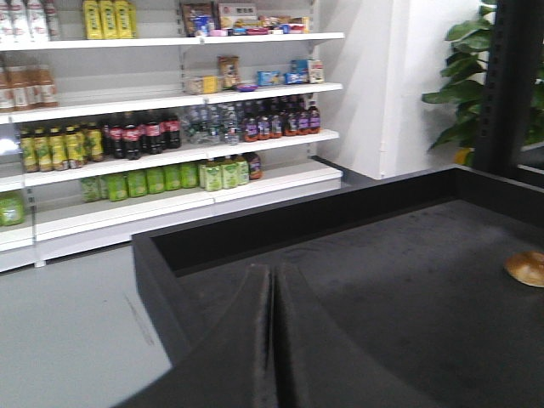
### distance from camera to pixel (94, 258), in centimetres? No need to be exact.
Approximately 220 centimetres.

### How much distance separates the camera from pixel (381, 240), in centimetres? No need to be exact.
Roughly 77 centimetres from the viewpoint.

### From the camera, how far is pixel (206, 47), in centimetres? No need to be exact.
Roughly 253 centimetres from the viewpoint.

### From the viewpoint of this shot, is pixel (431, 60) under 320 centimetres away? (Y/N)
Y

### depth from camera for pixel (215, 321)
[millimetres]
About 571 millimetres from the camera.

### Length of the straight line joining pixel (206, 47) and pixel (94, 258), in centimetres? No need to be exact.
About 136 centimetres apart.

